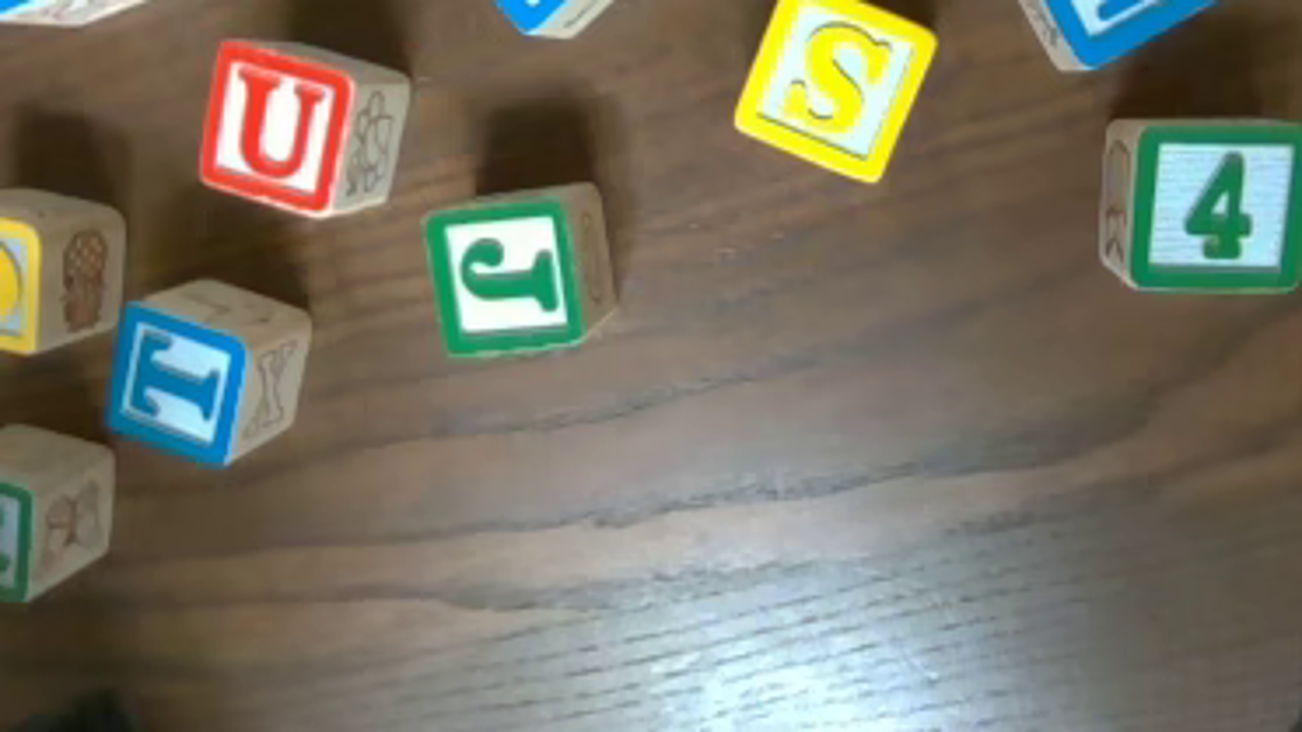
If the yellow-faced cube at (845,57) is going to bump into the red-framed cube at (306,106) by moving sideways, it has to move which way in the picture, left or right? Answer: Left.
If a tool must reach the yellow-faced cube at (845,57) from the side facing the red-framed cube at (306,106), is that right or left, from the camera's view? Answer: Left.
